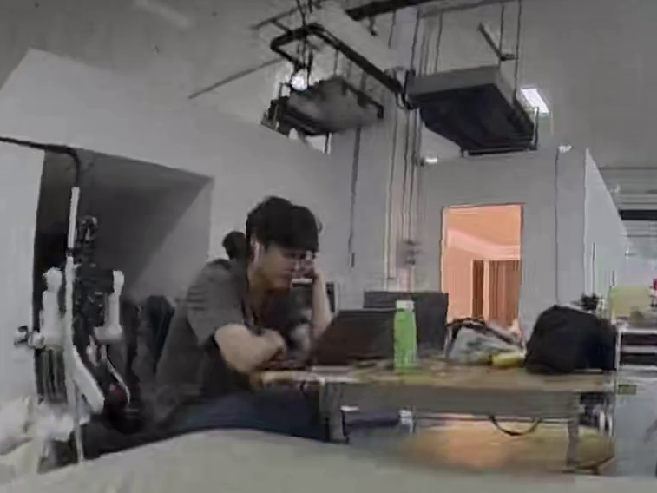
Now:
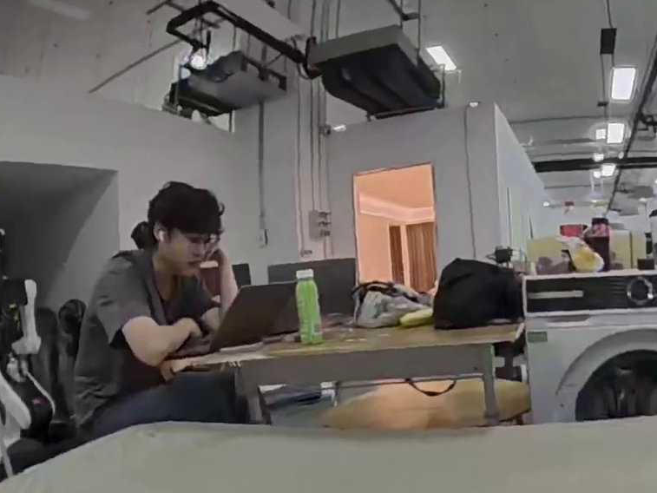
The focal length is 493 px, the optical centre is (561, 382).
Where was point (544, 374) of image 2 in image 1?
[630, 427]
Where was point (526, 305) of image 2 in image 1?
[619, 357]
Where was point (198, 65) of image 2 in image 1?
[298, 85]
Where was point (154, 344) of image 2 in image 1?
[246, 353]
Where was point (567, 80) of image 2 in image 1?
[656, 130]
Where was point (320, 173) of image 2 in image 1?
[411, 202]
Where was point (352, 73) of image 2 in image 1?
[449, 108]
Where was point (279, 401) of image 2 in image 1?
[358, 422]
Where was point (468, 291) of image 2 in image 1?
[562, 338]
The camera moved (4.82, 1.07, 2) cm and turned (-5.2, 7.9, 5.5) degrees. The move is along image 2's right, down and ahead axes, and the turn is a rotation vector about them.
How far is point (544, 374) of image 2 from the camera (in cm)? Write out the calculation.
In image 1: (630, 427)
Lens distortion: small
With the camera's turn undone = (630, 427) rotated by (5.2, -7.9, -5.5) degrees = (563, 378)
Shift in x = 563 - 544 = 19 px
Pixels from centre = 563 - 561 = 2 px
Depth = (focal length * move right - pixels from centre * move ahead) / shift = (493 * 4.82 - 2 * 2) / 19 = (2376.26 - 4) / 19 = 2372.26 / 19 = 124.9 cm
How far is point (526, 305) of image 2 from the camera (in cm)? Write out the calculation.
In image 1: (619, 357)
Lens distortion: small
With the camera's turn undone = (619, 357) rotated by (5.2, -7.9, -5.5) degrees = (546, 310)
Shift in x = 546 - 526 = 20 px
Pixels from centre = 546 - 561 = -15 px
Depth = (focal length * move right - pixels from centre * move ahead) / shift = (493 * 4.82 - (-15) * 2) / 20 = (2376.26 - (-30)) / 20 = 2406.26 / 20 = 120.3 cm
